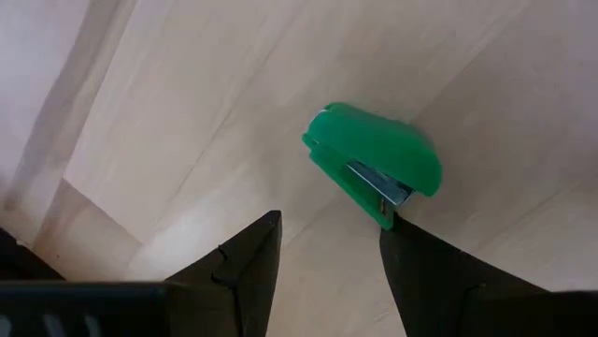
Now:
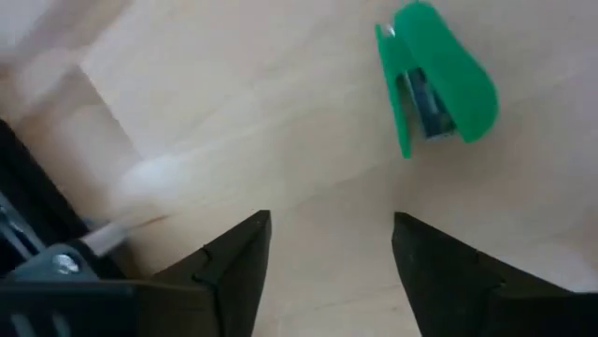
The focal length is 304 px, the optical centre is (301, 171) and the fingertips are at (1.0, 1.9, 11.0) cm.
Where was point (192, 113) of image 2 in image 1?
[167, 188]
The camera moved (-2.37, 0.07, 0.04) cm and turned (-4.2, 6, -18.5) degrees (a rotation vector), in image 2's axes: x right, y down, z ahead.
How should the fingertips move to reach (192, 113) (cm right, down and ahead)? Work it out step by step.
Same point in image 1: (167, 188)
Lens distortion: small
With the camera's turn undone = (167, 188) rotated by (4.2, -6, 18.5) degrees = (132, 115)
Shift in x = 132 - 192 = -60 px
Pixels from centre = 132 - 301 = -169 px
Depth = (focal length * move right - pixels from centre * move ahead) / shift = (304 * (-2.37) - (-169) * 0.04) / (-60) = (-720.48 - (-6.76)) / (-60) = -713.72 / (-60) = 11.9 cm
Right of the camera = (x - centre x) * depth / focal length = (192 - 301) * 11.9 / 304 = -4.3 cm
Down from the camera = (y - centre y) * depth / focal length = (113 - 171) * 11.9 / 304 = -2.3 cm
From the fingertips = (right, down, depth) - fingertips = (-4.3, -2.3, 11.9) - (1.0, 1.9, 11.0) = (-5.3, -4.2, 0.9) cm
Would the fingertips close on that exact spot? no
